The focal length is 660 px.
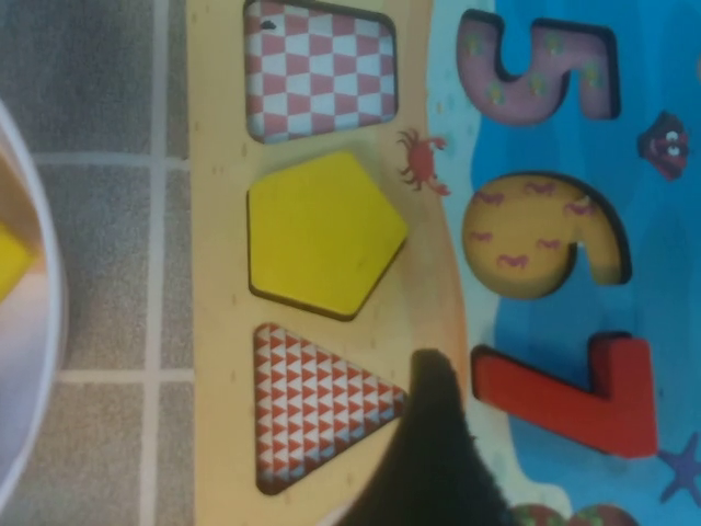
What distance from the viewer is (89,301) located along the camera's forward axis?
146mm

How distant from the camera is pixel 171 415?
14.6cm

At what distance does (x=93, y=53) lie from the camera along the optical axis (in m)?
0.152

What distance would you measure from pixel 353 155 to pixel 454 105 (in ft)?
0.087

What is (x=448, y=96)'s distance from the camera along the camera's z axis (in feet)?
0.507

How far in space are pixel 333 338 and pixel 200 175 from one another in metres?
0.046

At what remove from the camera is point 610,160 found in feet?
0.518

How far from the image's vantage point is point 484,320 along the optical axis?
0.151 m

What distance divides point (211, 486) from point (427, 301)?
62 millimetres

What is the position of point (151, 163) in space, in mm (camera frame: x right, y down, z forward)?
(-43, -24, 151)

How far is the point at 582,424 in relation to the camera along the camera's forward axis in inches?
5.76

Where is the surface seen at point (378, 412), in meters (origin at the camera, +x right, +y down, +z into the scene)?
(0.008, 0.032, 0.151)

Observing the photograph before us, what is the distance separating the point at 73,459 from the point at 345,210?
0.080 m

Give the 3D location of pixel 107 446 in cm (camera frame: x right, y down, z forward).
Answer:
(-5.1, 3.8, 14.5)

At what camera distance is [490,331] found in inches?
5.93

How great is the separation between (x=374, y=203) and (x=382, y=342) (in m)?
0.031

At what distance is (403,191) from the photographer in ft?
0.496

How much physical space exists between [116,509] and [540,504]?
0.305 ft
